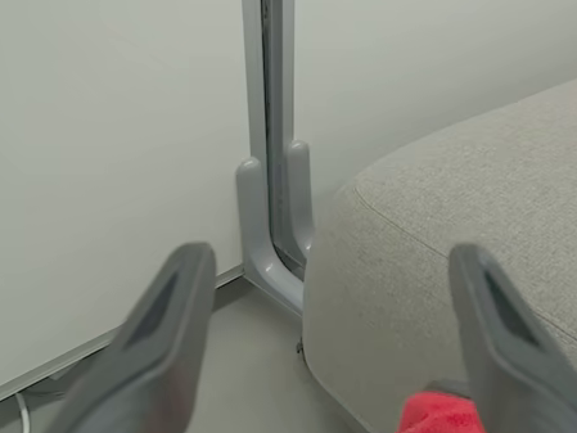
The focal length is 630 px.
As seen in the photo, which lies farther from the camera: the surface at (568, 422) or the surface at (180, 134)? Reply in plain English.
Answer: That would be the surface at (180, 134).
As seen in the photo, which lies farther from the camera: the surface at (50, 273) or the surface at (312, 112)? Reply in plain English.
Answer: That would be the surface at (312, 112).
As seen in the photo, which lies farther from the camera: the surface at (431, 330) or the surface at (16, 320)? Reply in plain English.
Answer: That would be the surface at (16, 320).
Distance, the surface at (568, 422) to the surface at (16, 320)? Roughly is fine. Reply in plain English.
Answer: About 72 centimetres apart.
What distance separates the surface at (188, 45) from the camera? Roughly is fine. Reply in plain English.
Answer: 69 centimetres.
